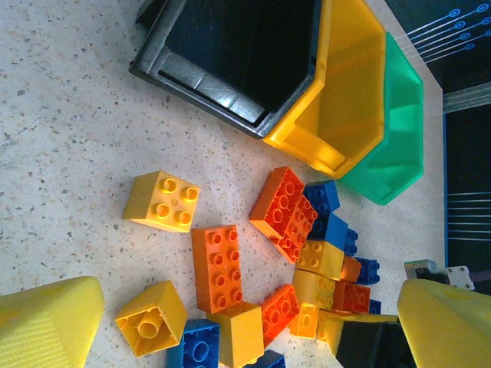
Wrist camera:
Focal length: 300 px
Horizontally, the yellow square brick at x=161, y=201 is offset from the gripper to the left.
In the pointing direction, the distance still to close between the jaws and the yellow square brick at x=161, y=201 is 89 mm.
